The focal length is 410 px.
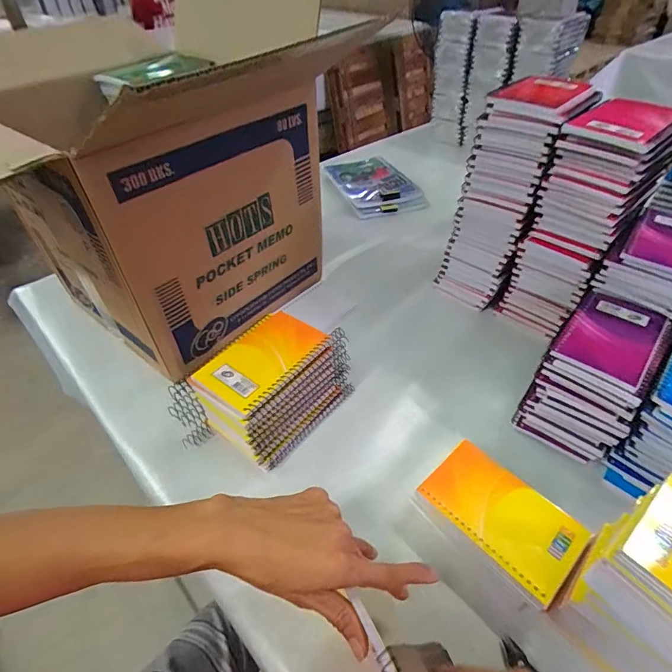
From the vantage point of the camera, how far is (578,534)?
0.363 m

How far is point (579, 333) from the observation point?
44.1cm

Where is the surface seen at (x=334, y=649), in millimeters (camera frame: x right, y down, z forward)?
(-1, 253, 334)

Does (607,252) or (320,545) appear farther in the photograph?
(607,252)

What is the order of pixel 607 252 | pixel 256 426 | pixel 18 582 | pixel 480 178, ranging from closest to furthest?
pixel 18 582, pixel 256 426, pixel 607 252, pixel 480 178

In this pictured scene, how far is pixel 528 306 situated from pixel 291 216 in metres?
0.367

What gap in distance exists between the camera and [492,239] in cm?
57.6

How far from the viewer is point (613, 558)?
265 mm

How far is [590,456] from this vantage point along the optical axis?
0.451m

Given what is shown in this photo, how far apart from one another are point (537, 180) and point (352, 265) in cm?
32.7

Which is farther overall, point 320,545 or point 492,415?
point 492,415

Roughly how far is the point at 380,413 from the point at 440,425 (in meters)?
0.072

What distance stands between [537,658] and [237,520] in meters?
0.264

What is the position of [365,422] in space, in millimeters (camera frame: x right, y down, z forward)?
(36, 104, 496)

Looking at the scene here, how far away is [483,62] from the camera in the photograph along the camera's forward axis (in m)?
1.020

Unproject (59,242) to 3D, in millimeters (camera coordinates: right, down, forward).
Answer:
(-343, -116, 513)

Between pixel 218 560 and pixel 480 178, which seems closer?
pixel 218 560

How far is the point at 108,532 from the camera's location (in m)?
0.296

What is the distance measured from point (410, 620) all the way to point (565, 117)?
0.521 meters

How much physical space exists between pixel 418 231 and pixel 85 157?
62.9 cm

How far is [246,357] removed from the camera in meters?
0.450

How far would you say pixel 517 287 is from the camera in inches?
23.41

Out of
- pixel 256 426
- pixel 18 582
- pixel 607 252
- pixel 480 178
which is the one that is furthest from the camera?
pixel 480 178
